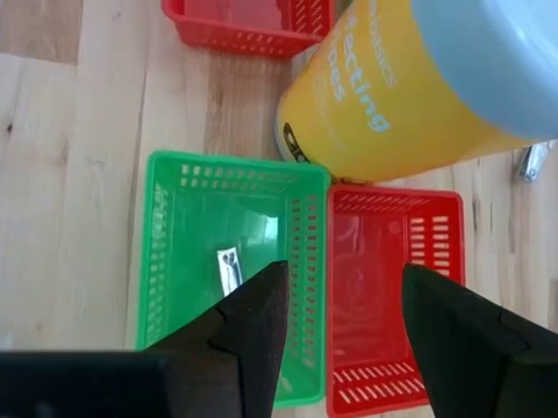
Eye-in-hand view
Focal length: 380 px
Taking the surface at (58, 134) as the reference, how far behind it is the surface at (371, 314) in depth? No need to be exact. about 0.05 metres
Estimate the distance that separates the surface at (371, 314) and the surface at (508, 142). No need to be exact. about 0.21 metres
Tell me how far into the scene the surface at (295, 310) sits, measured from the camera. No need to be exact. about 0.28 metres
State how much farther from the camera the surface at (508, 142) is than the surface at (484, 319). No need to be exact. about 0.07 metres
